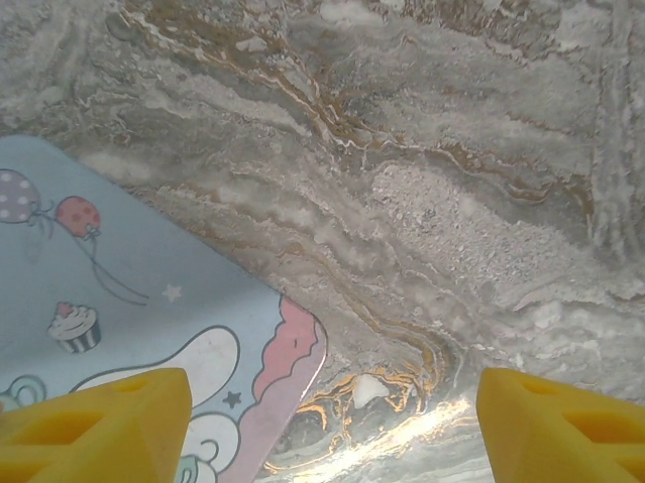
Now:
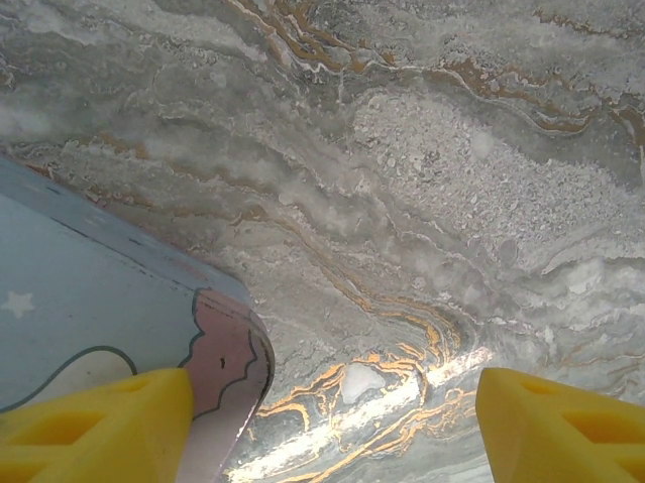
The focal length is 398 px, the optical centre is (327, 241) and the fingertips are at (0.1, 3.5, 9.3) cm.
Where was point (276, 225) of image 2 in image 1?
[310, 259]
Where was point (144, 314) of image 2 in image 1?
[248, 305]
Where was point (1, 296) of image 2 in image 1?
[163, 287]
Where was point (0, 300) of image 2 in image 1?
[162, 289]
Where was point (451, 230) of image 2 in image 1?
[443, 271]
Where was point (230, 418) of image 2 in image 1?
[297, 383]
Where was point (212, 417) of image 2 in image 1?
[286, 382]
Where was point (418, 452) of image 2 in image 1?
[413, 455]
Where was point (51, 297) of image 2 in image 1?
[192, 290]
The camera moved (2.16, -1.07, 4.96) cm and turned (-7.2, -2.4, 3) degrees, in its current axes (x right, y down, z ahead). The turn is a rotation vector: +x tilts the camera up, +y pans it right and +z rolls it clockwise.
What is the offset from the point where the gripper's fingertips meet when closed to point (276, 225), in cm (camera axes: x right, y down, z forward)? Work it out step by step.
Same point in image 1: (310, 259)
Lens distortion: small
Corrected for the turn = (310, 259) rotated by (7.2, 2.4, -3) degrees = (326, 209)
Disparity in x = 326 − 276 = 50 px
Pixels from centre = 326 − 327 = -1 px
Depth = (focal length × move right − pixels from centre × move ahead) ÷ disparity = (398 × 2.16 − (-1) × 4.96) ÷ 50 = (859.68 − (-4.96)) ÷ 50 = 864.64 ÷ 50 = 17.3 cm
Right of the camera = (x − centre x) × depth ÷ focal length = (276 − 327) × 17.3 ÷ 398 = -2.2 cm
Down from the camera = (y − centre y) × depth ÷ focal length = (225 − 241) × 17.3 ÷ 398 = -0.7 cm
From the fingertips = (right, down, depth) − fingertips = (-2.2, -0.7, 17.3) − (0.1, 3.5, 9.3) = (-2.3, -4.2, 8.0) cm
Between the fingers? no
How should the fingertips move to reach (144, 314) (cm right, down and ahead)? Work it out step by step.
Same point in image 1: (248, 305)
Lens distortion: small
Corrected for the turn = (248, 305) rotated by (7.2, 2.4, -3) degrees = (268, 258)
Disparity in x = 268 − 144 = 124 px
Pixels from centre = 268 − 327 = -59 px
Depth = (focal length × move right − pixels from centre × move ahead) ÷ disparity = (398 × 2.16 − (-59) × 4.96) ÷ 124 = (859.68 − (-292.64)) ÷ 124 = 1152.32 ÷ 124 = 9.3 cm
Right of the camera = (x − centre x) × depth ÷ focal length = (144 − 327) × 9.3 ÷ 398 = -4.3 cm
Down from the camera = (y − centre y) × depth ÷ focal length = (314 − 241) × 9.3 ÷ 398 = 1.7 cm
From the fingertips = (right, down, depth) − fingertips = (-4.3, 1.7, 9.3) − (0.1, 3.5, 9.3) = (-4.4, -1.8, 0.0) cm
Between the fingers? maybe
